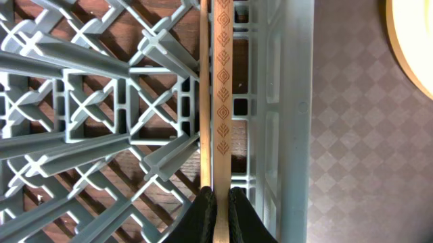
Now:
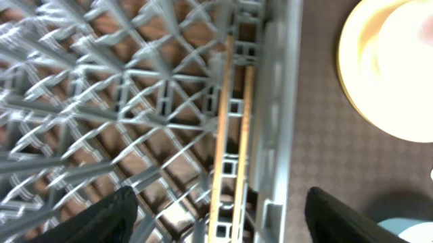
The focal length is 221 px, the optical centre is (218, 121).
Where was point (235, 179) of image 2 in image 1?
hidden
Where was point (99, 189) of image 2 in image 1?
[65, 227]
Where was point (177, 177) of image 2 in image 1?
[159, 205]
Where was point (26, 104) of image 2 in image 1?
out of view
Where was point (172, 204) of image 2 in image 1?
out of view
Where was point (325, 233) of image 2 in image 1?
on the gripper
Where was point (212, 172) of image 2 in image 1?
hidden
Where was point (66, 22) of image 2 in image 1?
out of view
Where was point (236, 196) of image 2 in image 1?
hidden
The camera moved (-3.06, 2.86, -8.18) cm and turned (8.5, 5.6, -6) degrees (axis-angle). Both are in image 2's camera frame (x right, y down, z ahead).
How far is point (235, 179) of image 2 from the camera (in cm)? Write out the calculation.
In image 1: hidden, so can't triangulate
Estimated depth ≈ 24.8 cm
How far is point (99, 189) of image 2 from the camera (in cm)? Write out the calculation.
In image 1: (65, 227)
Lens distortion: small
Without the rotation = (65, 227) rotated by (-8.5, -5.6, 6) degrees = (0, 261)
Disparity in x = 0 - 99 = -99 px
Pixels from centre = 0 - 218 = -218 px
Depth = (focal length × move right - pixels from centre × move ahead) / disparity = (221 × (-3.06) - (-218) × (-8.18)) / (-99) = (-676.26 - 1783.24) / (-99) = -2459.5 / (-99) = 24.8 cm
